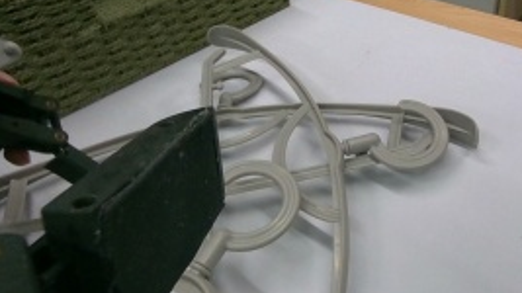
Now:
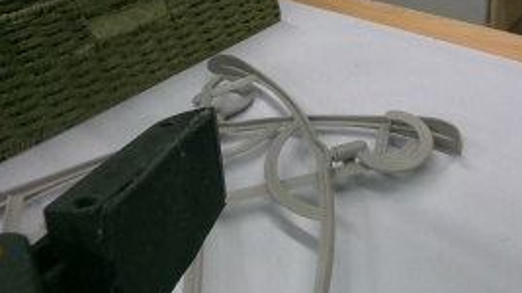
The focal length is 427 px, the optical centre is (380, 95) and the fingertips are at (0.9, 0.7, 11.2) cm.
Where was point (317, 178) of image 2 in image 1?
[328, 171]
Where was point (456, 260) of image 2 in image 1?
[472, 259]
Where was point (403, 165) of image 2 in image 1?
[417, 161]
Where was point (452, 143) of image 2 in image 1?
[467, 136]
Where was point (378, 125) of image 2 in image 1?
[391, 116]
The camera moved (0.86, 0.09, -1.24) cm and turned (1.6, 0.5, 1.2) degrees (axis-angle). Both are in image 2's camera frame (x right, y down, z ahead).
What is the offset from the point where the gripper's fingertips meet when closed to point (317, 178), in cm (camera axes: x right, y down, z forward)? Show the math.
Match in image 1: (328, 171)
Lens distortion: small
Without the rotation = (328, 171) rotated by (-1.6, -0.5, -1.2) degrees = (326, 185)
Shift in x = 326 − 317 = 9 px, too small to triangulate
Depth by eye ≈ 32.4 cm
Right of the camera = (x − centre x) × depth ÷ focal length = (317 − 380) × 32.4 ÷ 427 = -4.8 cm
Down from the camera = (y − centre y) × depth ÷ focal length = (178 − 95) × 32.4 ÷ 427 = 6.3 cm
From the fingertips = (right, down, depth) − fingertips = (-4.8, 6.3, 32.4) − (0.9, 0.7, 11.2) = (-5.7, 5.6, 21.2) cm
If I closed now, would that point be between the fingertips? no
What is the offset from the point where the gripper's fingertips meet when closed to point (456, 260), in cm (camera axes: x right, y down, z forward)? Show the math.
Match in image 1: (472, 259)
Lens distortion: small
Without the rotation = (472, 259) rotated by (-1.6, -0.5, -1.2) degrees = (473, 271)
Shift in x = 473 − 456 = 17 px
Pixels from centre = 473 − 380 = 93 px
Depth = (focal length × move right − pixels from centre × move ahead) ÷ shift = (427 × 0.86 − 93 × (-1.24)) ÷ 17 = (367.22 − (-115.32)) ÷ 17 = 482.54 ÷ 17 = 28.4 cm
Right of the camera = (x − centre x) × depth ÷ focal length = (456 − 380) × 28.4 ÷ 427 = 5.1 cm
Down from the camera = (y − centre y) × depth ÷ focal length = (260 − 95) × 28.4 ÷ 427 = 11.0 cm
From the fingertips = (right, down, depth) − fingertips = (5.1, 11.0, 28.4) − (0.9, 0.7, 11.2) = (4.2, 10.3, 17.2) cm
If I closed now, would that point be between the fingertips? no
